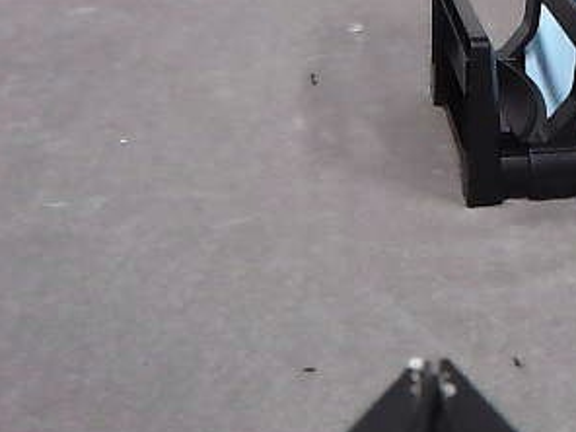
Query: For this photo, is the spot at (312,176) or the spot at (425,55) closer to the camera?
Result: spot at (312,176)
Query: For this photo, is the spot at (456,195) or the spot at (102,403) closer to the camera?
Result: spot at (102,403)
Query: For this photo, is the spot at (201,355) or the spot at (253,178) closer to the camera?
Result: spot at (201,355)
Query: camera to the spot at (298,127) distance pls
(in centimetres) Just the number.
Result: 46.2
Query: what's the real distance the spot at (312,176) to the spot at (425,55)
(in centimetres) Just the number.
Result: 15.5
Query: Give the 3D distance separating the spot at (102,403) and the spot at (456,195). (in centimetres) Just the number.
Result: 17.8
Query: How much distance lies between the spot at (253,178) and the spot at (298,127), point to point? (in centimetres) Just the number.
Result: 5.4
